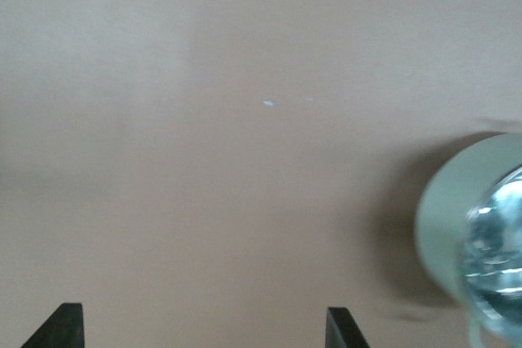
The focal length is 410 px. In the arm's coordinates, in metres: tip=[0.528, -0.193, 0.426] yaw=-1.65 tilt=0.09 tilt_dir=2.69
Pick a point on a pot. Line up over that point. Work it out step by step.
Pot: at (446, 221)
Spot straight below the gripper: (233, 165)
Gap right in the image ≈ 0.256 m
Gap up in the image ≈ -0.057 m
Image right, in the arm's axes = (cos(yaw), sin(yaw)) = (cos(-1.65), sin(-1.65)) = (-0.079, -0.997)
Image up, in the arm's axes = (-sin(yaw), cos(yaw)) = (0.997, -0.079)
Move = gap right * image right + gap up * image up = 0.256 * (-0.079, -0.997) + (-0.057) * (0.997, -0.079) = (-0.077, -0.251) m
Target = tip + move = (0.528, -0.193) + (-0.077, -0.251) = (0.451, -0.444) m
Distance to move = sqrt((-0.077)^2 + (-0.251)^2) = 0.263 m
Lined up to begin with (within 0.02 m)? 0.263 >= 0.02, so no
